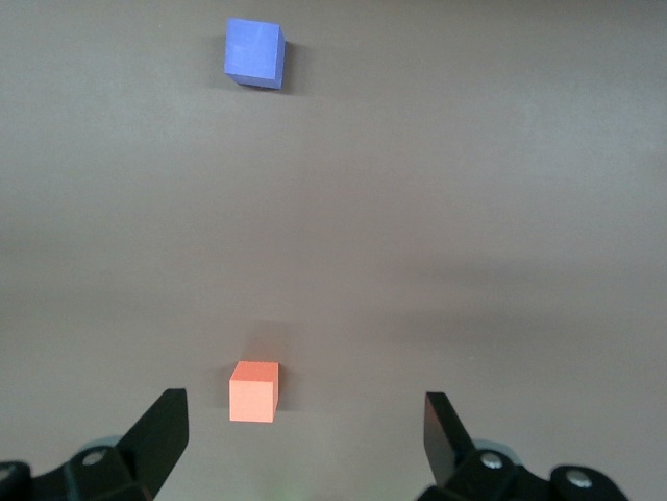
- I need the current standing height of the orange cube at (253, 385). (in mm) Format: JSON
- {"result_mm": 57}
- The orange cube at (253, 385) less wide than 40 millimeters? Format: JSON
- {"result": false}
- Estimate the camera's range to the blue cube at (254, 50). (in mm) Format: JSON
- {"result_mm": 462}
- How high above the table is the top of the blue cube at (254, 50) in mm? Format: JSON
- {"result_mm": 60}
